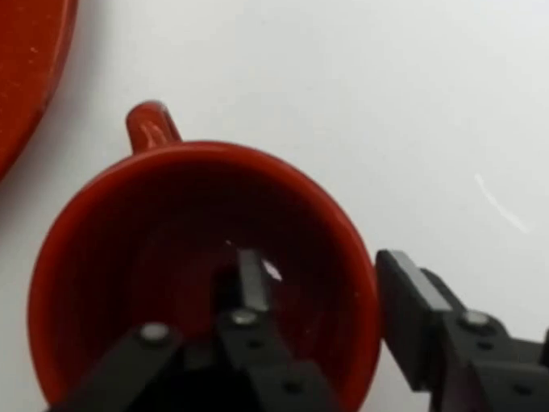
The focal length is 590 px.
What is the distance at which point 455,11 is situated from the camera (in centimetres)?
23.7

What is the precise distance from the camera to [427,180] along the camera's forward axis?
0.230 meters

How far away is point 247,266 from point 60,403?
70mm

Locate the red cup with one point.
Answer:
(97, 259)

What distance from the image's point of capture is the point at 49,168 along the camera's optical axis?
23.4 centimetres

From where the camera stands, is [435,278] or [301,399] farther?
[435,278]

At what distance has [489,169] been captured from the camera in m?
0.230

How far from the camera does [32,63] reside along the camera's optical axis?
22.1 cm

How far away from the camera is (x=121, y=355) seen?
0.108 meters

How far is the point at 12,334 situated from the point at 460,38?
20.9 cm

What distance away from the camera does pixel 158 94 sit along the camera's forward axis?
0.777 feet

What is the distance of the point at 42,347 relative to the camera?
0.499 ft

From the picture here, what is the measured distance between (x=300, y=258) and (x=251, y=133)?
58 mm

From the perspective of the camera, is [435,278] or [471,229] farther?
[471,229]

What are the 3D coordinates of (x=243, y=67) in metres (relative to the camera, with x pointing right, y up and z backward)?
(-0.013, 0.055, -0.237)

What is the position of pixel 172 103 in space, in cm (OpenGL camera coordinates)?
(-4.1, 4.1, -23.6)

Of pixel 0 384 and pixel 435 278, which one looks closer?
pixel 435 278

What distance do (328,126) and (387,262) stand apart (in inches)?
3.04
